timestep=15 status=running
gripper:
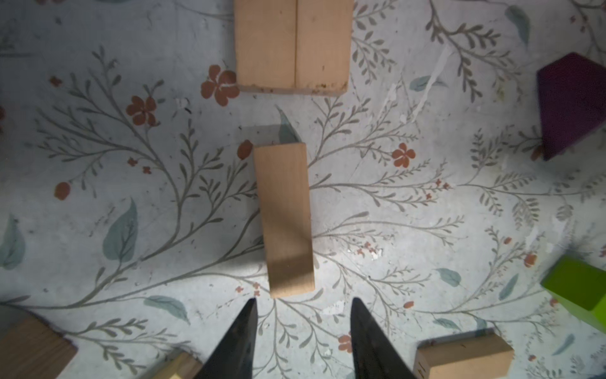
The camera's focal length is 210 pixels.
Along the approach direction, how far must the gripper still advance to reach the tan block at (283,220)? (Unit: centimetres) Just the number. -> 2.7
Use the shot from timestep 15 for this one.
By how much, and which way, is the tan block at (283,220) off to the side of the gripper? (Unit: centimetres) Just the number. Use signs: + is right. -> -0.9
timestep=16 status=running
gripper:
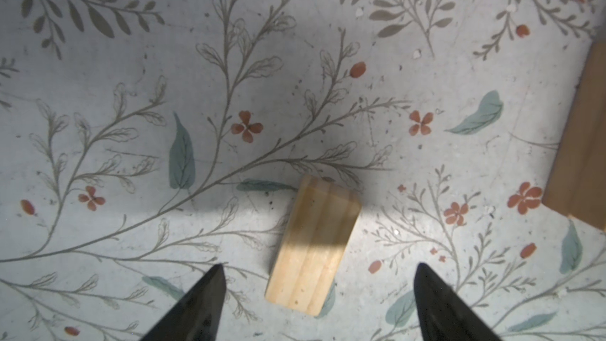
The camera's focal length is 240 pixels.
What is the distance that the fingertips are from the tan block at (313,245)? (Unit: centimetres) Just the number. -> 1.9
